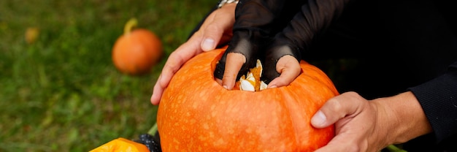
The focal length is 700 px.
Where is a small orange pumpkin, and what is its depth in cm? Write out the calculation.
Position in the image: (136, 50)
Endpoints: (125, 72), (147, 29)
Size in the image = √((147 - 125)² + (72 - 29)²) = 48 px
Actual size ≈ 14.0 cm
Distance = focal length × actual size / size in the image = 700 × 14.0 / 48 = 204.2 cm
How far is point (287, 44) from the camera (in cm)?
132.2
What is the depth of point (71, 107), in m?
1.89
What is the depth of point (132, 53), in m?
2.00
